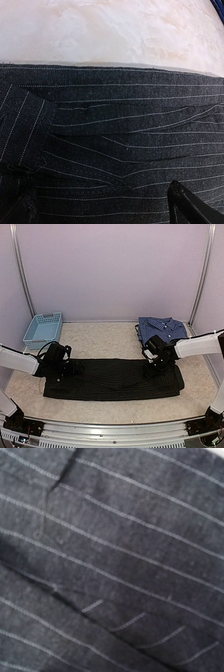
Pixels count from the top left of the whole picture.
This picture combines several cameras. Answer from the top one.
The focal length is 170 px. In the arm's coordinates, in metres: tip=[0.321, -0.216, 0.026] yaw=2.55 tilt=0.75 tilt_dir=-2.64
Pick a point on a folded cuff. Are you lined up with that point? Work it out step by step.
Folded cuff: at (2, 121)
Spot straight below the gripper: (92, 186)
Gap right in the picture ≈ -0.058 m
Gap up in the picture ≈ 0.042 m
Picture right, in the arm's axes = (cos(yaw), sin(yaw)) = (cos(2.55), sin(2.55)) = (-0.830, 0.558)
Picture up, in the arm's axes = (-sin(yaw), cos(yaw)) = (-0.558, -0.830)
Move = gap right × picture right + gap up × picture up = -0.058 × (-0.830, 0.558) + 0.042 × (-0.558, -0.830) = (0.025, -0.067) m
New position = tip + move = (0.321, -0.216) + (0.025, -0.067) = (0.346, -0.283) m
Distance to move = √(0.025² + (-0.067)²) = 0.072 m
Lined up (within 0.02 m)? 0.072 ≥ 0.02, so no
